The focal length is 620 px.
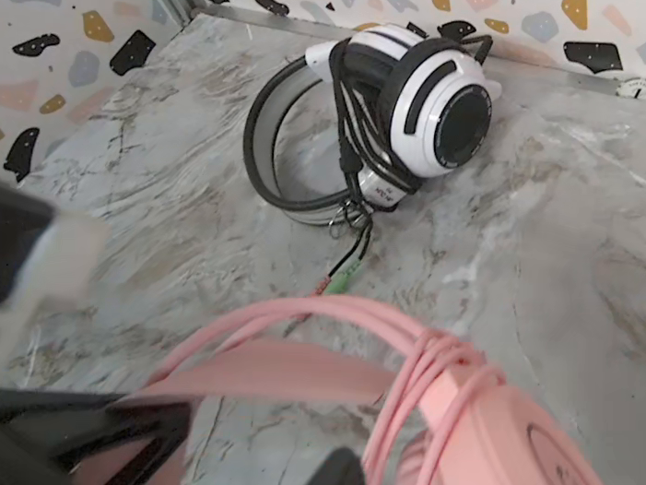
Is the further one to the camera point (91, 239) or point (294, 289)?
point (294, 289)

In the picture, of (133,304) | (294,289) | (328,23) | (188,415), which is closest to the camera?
(188,415)

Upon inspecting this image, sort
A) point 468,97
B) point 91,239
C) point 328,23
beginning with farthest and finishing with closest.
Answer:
1. point 328,23
2. point 468,97
3. point 91,239

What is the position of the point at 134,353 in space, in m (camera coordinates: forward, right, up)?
(0.544, -0.123, -0.069)

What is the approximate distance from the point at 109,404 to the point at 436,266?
239 millimetres

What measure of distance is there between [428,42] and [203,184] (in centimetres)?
25.0

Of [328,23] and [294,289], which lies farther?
[328,23]

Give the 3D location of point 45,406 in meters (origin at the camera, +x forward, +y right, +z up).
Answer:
(0.285, -0.092, -0.051)

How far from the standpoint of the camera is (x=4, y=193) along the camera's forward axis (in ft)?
0.723

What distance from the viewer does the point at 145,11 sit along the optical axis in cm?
82.3

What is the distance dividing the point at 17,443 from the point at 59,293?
5.1 centimetres

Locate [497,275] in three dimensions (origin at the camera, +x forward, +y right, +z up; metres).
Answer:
(0.446, 0.125, -0.024)

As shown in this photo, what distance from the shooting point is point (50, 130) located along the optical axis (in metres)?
0.800

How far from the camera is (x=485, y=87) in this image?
463 millimetres

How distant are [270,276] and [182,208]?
0.124 m

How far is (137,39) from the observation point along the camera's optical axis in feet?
2.730

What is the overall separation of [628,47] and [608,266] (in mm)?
206

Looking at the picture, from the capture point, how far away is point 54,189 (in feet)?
2.271

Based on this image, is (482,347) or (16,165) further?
(16,165)

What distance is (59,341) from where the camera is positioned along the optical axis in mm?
578

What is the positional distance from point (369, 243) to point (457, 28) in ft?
0.791

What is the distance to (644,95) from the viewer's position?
1.610 feet

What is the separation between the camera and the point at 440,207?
50.0 cm
